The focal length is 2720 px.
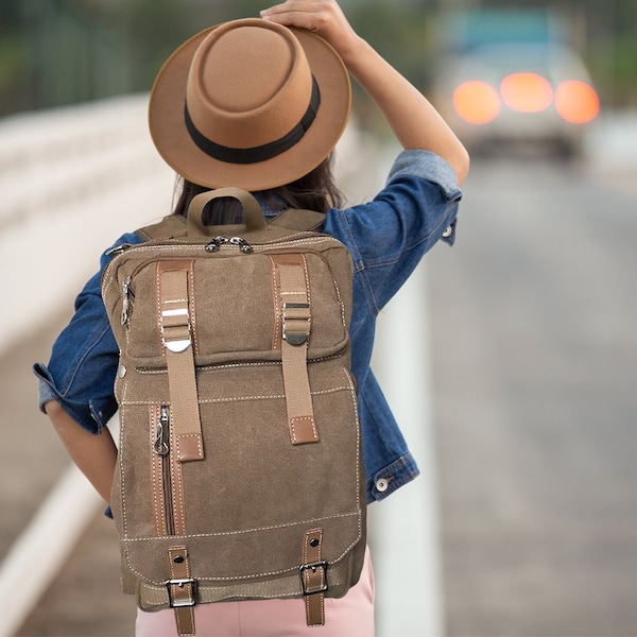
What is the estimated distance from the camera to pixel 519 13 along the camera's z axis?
76.7 m

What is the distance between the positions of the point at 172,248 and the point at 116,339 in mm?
176

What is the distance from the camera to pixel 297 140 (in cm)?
489

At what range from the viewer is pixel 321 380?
14.5ft

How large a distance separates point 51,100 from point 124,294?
75.6ft

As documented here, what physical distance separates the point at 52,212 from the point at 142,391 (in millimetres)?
16827

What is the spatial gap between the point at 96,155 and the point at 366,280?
2049 centimetres

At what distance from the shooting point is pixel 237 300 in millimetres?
4379

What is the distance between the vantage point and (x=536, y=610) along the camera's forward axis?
9.93 m

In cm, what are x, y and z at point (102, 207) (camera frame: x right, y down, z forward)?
(-202, -104, 2544)

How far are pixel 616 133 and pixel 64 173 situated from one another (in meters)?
54.4

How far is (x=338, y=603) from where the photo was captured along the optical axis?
4.77 meters

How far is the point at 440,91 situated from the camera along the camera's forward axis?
63.8 metres

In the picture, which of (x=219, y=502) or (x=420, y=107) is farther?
(x=420, y=107)

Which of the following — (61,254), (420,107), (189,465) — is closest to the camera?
(189,465)

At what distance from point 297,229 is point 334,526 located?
0.56 metres

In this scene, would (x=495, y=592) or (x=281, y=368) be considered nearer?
(x=281, y=368)

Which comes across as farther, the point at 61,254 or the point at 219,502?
the point at 61,254

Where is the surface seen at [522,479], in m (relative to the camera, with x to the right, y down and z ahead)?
(1.00, 0.78, 13.27)

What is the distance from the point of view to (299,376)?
4.37 m

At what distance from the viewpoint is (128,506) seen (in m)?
4.32

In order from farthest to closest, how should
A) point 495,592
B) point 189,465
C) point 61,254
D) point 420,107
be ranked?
point 61,254 > point 495,592 > point 420,107 > point 189,465

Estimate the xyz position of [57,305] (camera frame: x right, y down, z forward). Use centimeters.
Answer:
(-204, -10, 2130)
